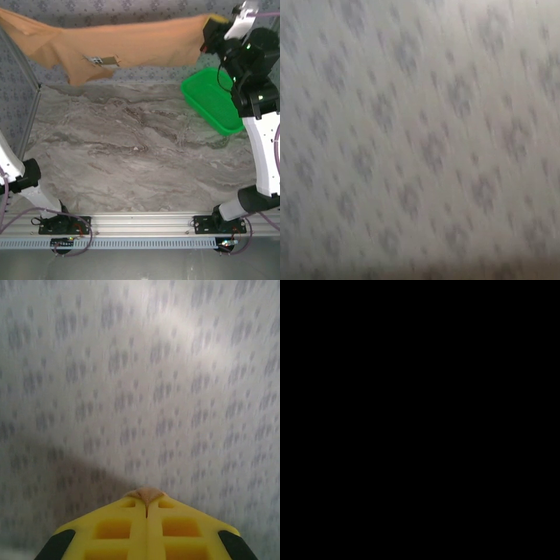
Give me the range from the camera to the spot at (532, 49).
Somewhere near 17.6 inches.
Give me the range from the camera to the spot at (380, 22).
Somewhere near 20.9 inches.
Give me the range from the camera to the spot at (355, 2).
Somewhere near 21.2 inches.
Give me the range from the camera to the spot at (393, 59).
Somewhere near 21.1 inches.
